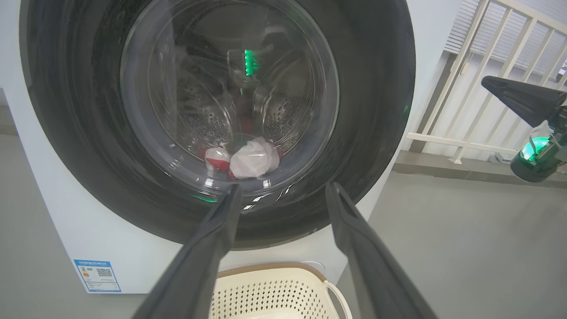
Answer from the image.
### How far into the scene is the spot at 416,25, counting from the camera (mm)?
288 mm.

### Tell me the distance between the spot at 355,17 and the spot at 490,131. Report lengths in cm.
157.4 cm.

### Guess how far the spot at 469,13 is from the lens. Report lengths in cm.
97.3 cm.

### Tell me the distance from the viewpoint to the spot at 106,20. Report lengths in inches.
8.6 in.

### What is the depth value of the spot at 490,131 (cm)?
127.4 cm.

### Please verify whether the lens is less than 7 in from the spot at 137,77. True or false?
False.

